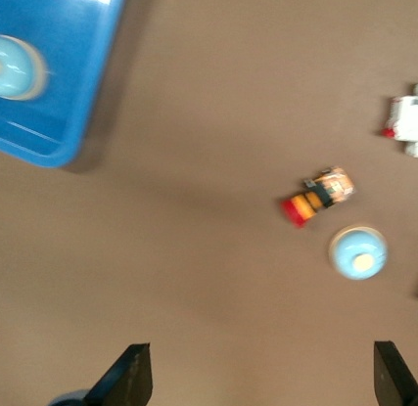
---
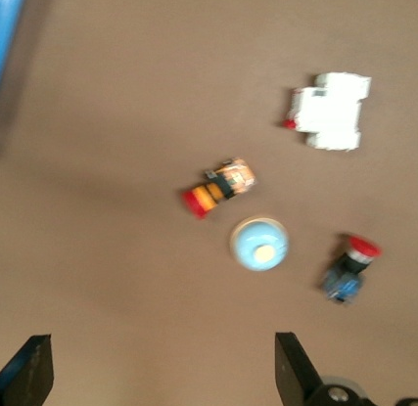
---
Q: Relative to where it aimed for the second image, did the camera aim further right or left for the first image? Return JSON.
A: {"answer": "left"}
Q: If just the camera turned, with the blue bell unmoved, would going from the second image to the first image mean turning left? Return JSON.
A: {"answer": "yes"}
